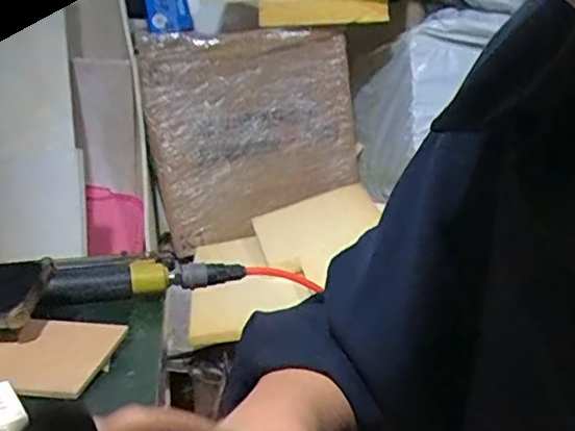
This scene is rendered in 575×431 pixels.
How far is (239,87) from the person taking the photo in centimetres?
141.1

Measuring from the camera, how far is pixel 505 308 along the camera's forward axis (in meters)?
0.273

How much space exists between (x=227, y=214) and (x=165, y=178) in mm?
176

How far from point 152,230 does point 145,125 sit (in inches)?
9.43

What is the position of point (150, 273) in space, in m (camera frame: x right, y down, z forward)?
(-0.130, 0.055, 0.579)

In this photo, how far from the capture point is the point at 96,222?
60.09 inches

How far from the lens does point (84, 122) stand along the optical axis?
4.426 ft

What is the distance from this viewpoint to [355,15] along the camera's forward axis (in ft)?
4.652

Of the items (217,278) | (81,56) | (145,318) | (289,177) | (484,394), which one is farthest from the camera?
(289,177)

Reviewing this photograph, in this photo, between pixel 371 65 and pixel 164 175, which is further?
pixel 371 65

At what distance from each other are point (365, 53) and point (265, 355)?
1377mm

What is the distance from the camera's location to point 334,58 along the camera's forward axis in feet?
4.663

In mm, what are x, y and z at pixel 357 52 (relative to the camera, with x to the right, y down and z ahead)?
(181, -420, 1576)

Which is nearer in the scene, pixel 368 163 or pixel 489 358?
pixel 489 358

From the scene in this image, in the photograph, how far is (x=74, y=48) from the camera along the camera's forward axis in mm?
1296

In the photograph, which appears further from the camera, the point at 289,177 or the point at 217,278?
the point at 289,177

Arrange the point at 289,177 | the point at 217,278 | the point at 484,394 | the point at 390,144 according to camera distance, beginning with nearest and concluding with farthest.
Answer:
the point at 484,394
the point at 217,278
the point at 289,177
the point at 390,144

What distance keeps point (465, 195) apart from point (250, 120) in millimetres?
1210

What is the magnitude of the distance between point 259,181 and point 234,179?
0.061 m

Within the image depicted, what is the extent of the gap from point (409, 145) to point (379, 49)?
0.267 meters

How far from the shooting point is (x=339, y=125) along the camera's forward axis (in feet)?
5.060

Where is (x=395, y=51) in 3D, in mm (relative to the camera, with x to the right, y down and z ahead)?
(276, -420, 1567)

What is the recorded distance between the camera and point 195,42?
131.9cm
